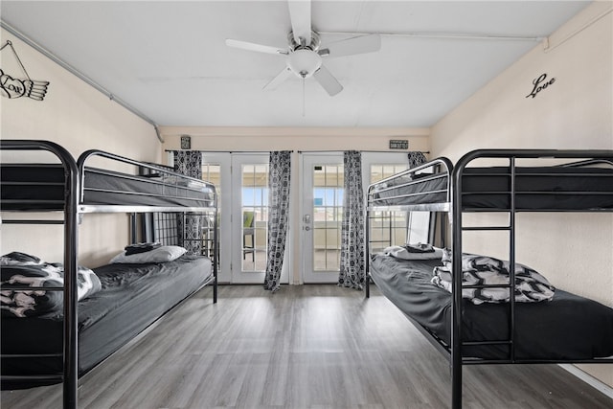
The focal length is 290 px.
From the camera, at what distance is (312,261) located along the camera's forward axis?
182 inches

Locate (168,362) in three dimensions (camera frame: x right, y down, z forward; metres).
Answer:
(-1.07, 1.22, 2.27)

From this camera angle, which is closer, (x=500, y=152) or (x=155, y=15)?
(x=500, y=152)

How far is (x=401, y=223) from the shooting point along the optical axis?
467 centimetres

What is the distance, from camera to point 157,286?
2338 millimetres

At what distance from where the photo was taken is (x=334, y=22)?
2031 millimetres

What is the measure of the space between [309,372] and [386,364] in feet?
1.95

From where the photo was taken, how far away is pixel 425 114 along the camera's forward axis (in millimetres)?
3934

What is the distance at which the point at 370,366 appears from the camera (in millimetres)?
2215

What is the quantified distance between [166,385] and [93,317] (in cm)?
75

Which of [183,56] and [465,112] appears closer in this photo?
[183,56]

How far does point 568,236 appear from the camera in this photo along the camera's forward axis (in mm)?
2113

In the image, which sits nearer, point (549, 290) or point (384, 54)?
point (549, 290)

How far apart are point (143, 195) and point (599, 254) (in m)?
3.08

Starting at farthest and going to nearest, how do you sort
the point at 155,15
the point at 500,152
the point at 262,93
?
the point at 262,93
the point at 155,15
the point at 500,152

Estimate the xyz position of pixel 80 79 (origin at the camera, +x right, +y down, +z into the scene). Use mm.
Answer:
(-2140, -1191, 2785)

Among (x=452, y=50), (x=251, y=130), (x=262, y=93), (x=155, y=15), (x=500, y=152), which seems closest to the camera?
(x=500, y=152)

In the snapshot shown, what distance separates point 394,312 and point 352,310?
18.4 inches

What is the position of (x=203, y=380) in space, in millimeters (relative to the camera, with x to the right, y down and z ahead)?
(-713, 1221, 2033)

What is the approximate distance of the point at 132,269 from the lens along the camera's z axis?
288 cm

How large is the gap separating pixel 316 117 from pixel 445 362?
3124 mm

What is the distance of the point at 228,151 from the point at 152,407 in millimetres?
3446

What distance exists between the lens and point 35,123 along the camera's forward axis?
2.32 meters
